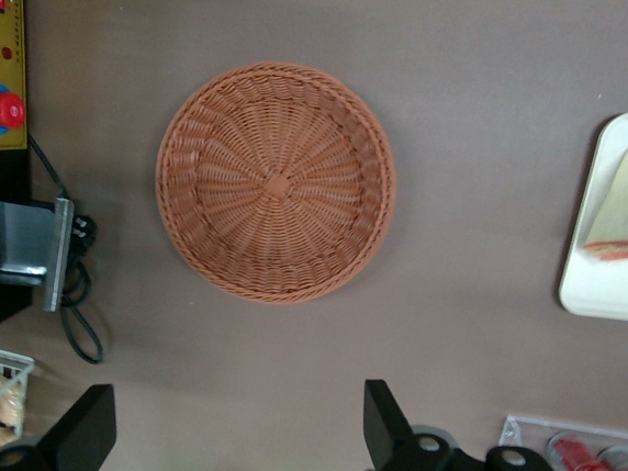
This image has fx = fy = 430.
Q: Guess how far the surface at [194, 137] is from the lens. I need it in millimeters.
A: About 532 millimeters
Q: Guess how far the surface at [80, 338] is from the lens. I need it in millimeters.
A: About 642 millimeters
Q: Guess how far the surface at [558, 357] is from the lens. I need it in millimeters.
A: About 617 millimeters
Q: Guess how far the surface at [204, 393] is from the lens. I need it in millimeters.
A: About 656 millimeters
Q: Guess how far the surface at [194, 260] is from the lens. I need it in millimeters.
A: About 546 millimeters
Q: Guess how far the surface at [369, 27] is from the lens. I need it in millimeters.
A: About 523 millimeters
